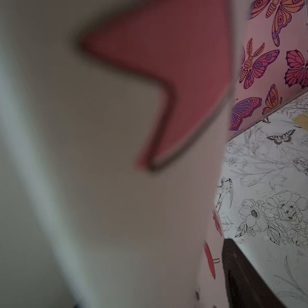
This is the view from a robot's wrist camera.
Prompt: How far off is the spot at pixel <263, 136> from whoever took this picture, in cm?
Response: Approx. 60.5 cm

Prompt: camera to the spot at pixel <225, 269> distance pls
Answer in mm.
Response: Approx. 88 mm

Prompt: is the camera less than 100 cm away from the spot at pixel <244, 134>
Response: Yes

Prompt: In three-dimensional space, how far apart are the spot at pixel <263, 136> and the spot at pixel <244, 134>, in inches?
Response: Approx. 3.3 in

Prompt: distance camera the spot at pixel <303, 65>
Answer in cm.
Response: Approx. 63.4 cm

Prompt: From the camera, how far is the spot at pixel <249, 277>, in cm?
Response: Approx. 6.4 cm

